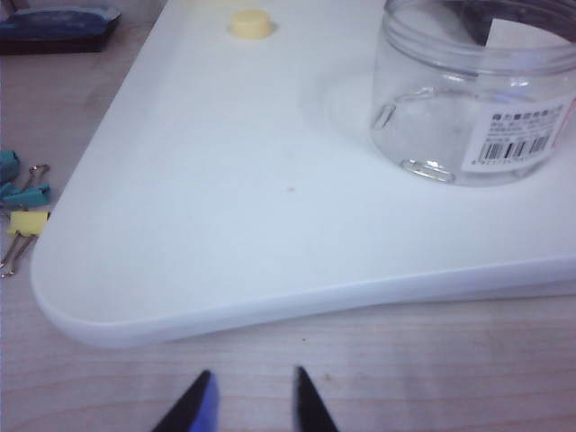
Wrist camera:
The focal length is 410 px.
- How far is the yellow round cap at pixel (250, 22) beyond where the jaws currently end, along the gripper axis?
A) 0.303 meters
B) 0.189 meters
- A
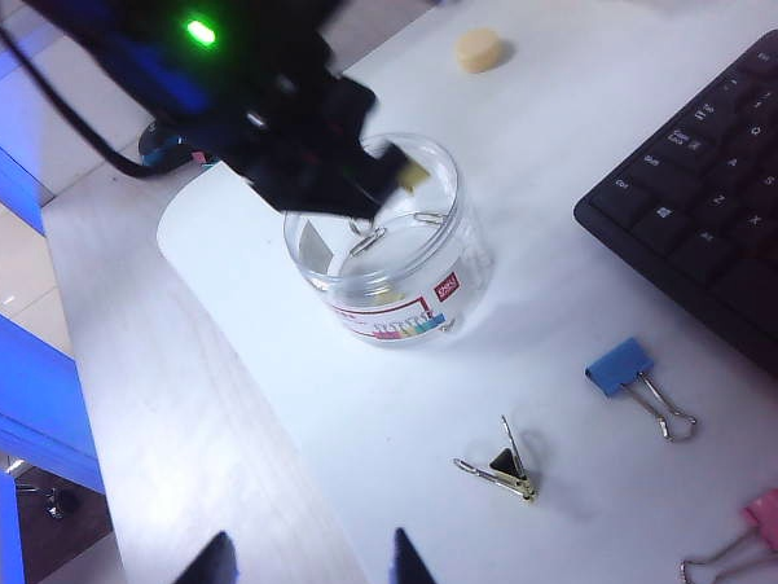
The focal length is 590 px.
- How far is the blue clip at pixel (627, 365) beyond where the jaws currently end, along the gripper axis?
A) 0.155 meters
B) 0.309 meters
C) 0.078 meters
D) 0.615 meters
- A
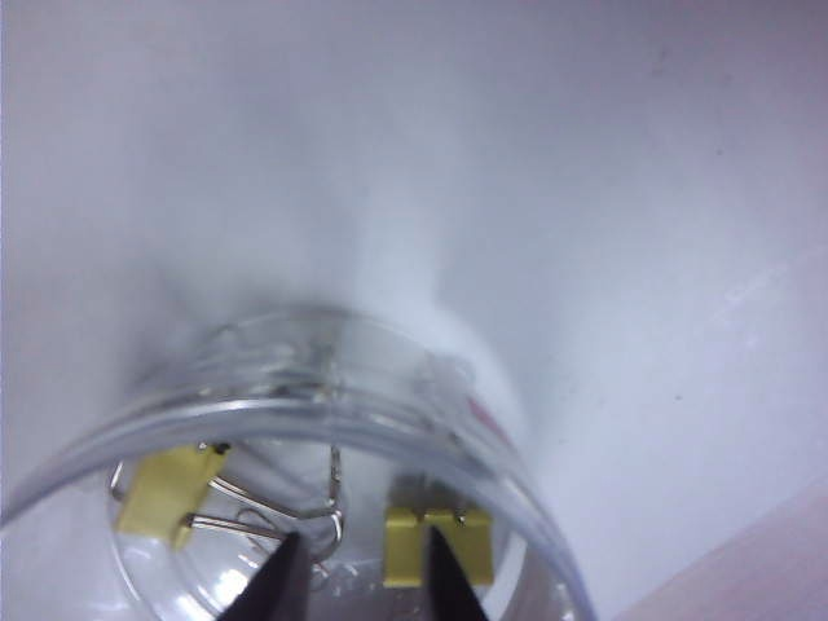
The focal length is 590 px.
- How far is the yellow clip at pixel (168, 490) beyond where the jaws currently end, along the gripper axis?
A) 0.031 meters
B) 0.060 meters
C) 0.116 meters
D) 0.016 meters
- A
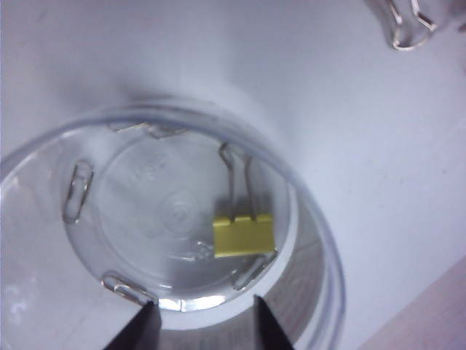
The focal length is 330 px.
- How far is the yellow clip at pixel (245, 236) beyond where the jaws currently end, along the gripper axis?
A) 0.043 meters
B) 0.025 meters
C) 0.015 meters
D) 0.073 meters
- A
